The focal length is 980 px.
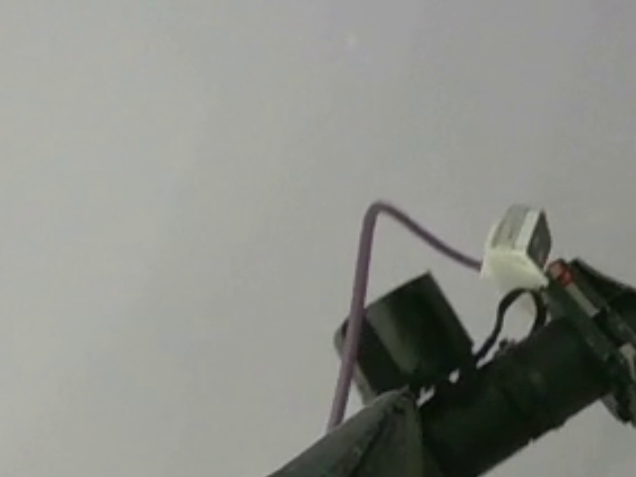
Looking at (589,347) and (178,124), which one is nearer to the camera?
(589,347)

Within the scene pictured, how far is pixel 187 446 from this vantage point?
0.828 meters

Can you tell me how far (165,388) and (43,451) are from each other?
0.099 metres

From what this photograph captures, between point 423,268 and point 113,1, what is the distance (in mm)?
328

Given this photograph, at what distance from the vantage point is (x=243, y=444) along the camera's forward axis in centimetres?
82.9

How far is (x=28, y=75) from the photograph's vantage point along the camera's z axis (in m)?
0.850

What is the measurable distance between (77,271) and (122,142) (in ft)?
0.353

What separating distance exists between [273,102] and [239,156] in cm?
5.3

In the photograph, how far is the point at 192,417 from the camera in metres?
0.830

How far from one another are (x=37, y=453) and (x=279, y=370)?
0.626 feet

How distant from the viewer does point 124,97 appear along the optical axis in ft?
2.794

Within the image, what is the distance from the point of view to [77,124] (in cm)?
84.8

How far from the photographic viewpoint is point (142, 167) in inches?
33.35

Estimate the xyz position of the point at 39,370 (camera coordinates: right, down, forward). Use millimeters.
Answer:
(-208, 104, 830)

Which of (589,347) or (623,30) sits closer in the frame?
(589,347)

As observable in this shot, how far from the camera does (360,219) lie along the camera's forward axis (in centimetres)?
85.0

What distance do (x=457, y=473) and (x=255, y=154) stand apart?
38.7 cm

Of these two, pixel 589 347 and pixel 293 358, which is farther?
pixel 293 358

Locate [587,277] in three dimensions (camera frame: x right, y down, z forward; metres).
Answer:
(0.163, 0.024, 0.578)

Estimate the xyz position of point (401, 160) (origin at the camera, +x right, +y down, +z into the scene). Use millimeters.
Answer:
(73, -67, 856)

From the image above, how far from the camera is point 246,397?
2.733 feet
